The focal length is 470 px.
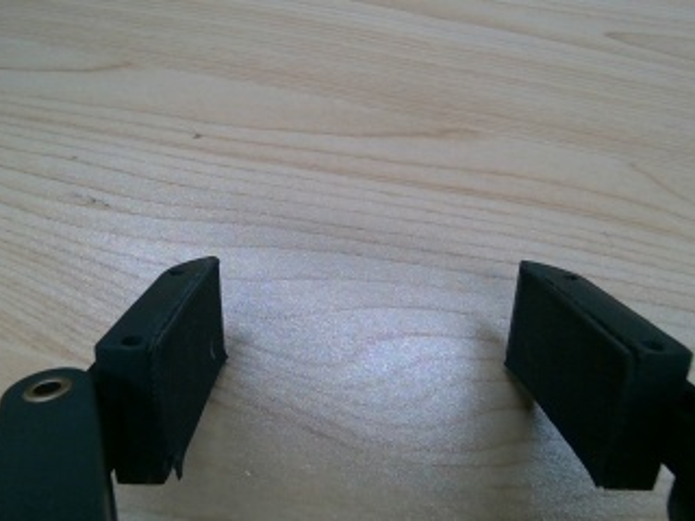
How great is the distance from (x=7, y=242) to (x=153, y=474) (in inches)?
3.37

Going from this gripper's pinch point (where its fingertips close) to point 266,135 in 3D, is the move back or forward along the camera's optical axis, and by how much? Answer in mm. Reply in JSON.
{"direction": "forward", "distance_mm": 25}

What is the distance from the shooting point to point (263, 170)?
0.431 ft

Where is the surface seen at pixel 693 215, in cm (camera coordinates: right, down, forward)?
(9.3, -1.2, 13.0)

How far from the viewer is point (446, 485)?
3.68 inches

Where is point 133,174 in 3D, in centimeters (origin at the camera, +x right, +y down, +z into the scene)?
(-6.0, -2.4, 12.9)

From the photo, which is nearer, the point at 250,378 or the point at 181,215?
the point at 250,378

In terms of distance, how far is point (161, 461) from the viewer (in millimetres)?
65

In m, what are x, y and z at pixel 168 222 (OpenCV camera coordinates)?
(-0.047, -0.010, 0.121)

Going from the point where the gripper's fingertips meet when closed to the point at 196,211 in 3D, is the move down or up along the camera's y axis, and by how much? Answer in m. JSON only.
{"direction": "up", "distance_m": 0.019}

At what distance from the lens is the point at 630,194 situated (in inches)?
5.23

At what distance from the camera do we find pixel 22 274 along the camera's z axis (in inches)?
4.41

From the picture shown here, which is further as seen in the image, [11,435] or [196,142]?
[196,142]

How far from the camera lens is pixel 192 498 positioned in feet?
0.29

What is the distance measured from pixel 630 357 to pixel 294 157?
9.8 centimetres

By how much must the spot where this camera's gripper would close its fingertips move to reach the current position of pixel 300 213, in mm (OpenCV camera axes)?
(-16, -19, 12)

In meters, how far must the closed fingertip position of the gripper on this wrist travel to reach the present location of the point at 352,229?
0.02

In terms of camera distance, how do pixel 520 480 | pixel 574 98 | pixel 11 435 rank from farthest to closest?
pixel 574 98 > pixel 520 480 > pixel 11 435

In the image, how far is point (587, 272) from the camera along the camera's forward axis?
0.12 meters

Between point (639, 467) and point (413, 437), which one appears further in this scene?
point (413, 437)

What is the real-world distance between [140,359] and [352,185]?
8.2 centimetres

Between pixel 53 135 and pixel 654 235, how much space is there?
0.17 m

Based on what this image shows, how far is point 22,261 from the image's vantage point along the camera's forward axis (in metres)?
0.11

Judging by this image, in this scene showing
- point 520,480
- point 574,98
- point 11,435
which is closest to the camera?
point 11,435

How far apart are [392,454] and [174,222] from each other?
77 millimetres

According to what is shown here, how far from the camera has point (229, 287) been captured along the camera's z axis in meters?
0.11
